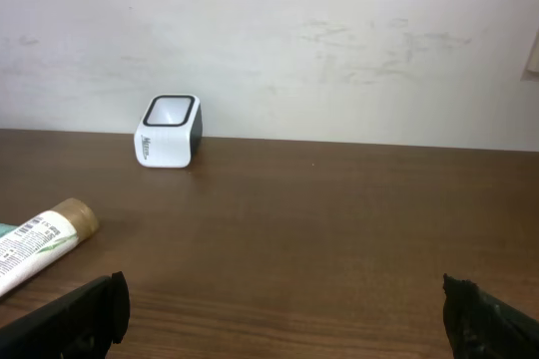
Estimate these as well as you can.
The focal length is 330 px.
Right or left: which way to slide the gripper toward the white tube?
Left
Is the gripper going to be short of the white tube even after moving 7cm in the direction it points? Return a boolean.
True
